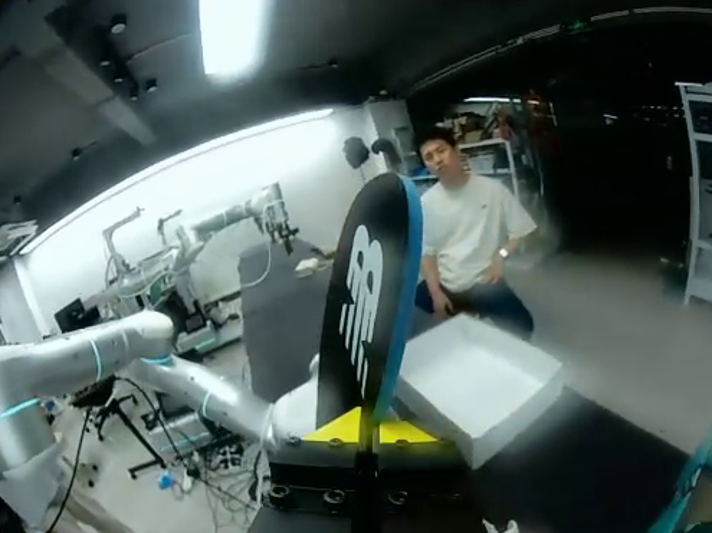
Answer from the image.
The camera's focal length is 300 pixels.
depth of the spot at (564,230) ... 324.9 cm
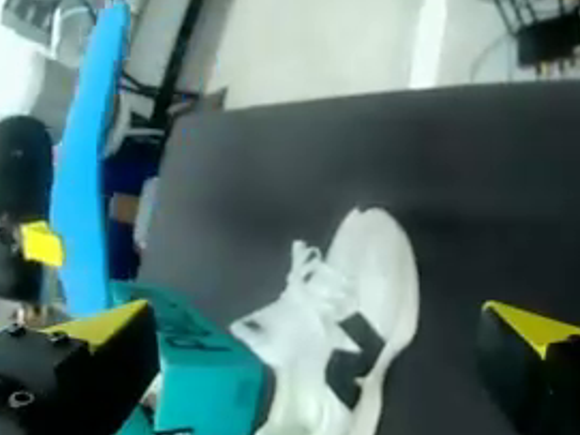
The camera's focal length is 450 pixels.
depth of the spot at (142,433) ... 80.0 cm
